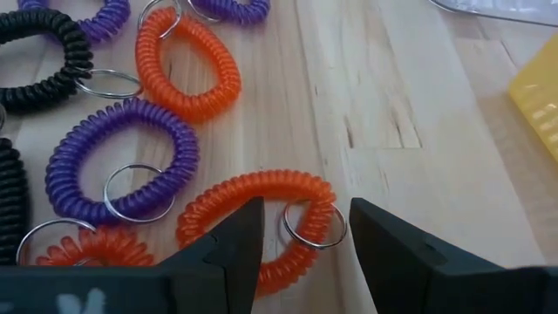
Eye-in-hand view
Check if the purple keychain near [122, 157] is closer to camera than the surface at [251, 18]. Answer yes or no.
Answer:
yes
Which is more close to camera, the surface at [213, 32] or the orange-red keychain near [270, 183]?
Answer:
the orange-red keychain near [270, 183]
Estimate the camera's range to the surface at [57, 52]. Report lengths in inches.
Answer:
around 4.9 inches
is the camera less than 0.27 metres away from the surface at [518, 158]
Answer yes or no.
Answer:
yes
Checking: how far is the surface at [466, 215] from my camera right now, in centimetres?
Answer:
around 12.8 centimetres
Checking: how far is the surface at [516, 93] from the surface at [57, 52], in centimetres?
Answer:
around 23.5 centimetres
